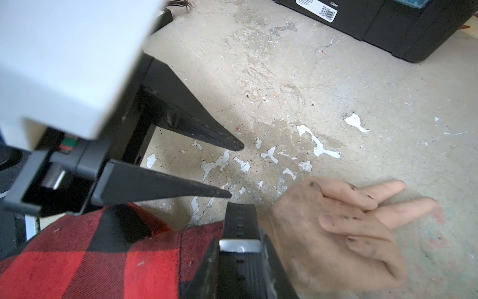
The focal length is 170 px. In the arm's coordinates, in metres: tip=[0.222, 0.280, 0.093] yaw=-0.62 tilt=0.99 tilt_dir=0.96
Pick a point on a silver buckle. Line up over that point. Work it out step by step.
Silver buckle: at (239, 245)
Where the gripper would land: (238, 244)
Gap right in the image ≈ 0.001 m
Gap up in the image ≈ -0.001 m
Image right, in the arm's axes = (cos(yaw), sin(yaw)) = (cos(-0.62), sin(-0.62)) = (0.814, -0.581)
Image up, in the arm's axes = (-sin(yaw), cos(yaw)) = (0.581, 0.814)
Move = gap right × image right + gap up × image up = 0.001 × (0.814, -0.581) + (-0.001) × (0.581, 0.814) = (0.000, -0.001) m
Target = tip + move = (0.222, 0.280) + (0.000, -0.001) = (0.222, 0.279) m
Distance to move = √(0.000² + (-0.001)²) = 0.001 m
Lined up already (within 0.02 m)? 0.001 < 0.02, so yes
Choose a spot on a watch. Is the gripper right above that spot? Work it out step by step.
Watch: at (240, 225)
Where the gripper would land: (238, 244)
Gap right in the image ≈ 0.001 m
Gap up in the image ≈ 0.009 m
Image right, in the arm's axes = (cos(yaw), sin(yaw)) = (cos(-0.62), sin(-0.62)) = (0.814, -0.581)
Image up, in the arm's axes = (-sin(yaw), cos(yaw)) = (0.581, 0.814)
Move = gap right × image right + gap up × image up = 0.001 × (0.814, -0.581) + 0.009 × (0.581, 0.814) = (0.006, 0.007) m
Target = tip + move = (0.222, 0.280) + (0.006, 0.007) = (0.228, 0.287) m
Distance to move = √(0.006² + 0.007²) = 0.009 m
Lined up (within 0.02 m)? 0.009 < 0.02, so yes
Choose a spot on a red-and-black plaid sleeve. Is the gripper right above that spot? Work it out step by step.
Red-and-black plaid sleeve: at (104, 258)
Where the gripper would land: (238, 244)
Gap right in the image ≈ -0.085 m
Gap up in the image ≈ -0.008 m
Image right, in the arm's axes = (cos(yaw), sin(yaw)) = (cos(-0.62), sin(-0.62)) = (0.814, -0.581)
Image up, in the arm's axes = (-sin(yaw), cos(yaw)) = (0.581, 0.814)
Move = gap right × image right + gap up × image up = -0.085 × (0.814, -0.581) + (-0.008) × (0.581, 0.814) = (-0.074, 0.043) m
Target = tip + move = (0.222, 0.280) + (-0.074, 0.043) = (0.148, 0.323) m
Distance to move = √((-0.074)² + 0.043²) = 0.086 m
Lined up (within 0.02 m)? 0.086 ≥ 0.02, so no
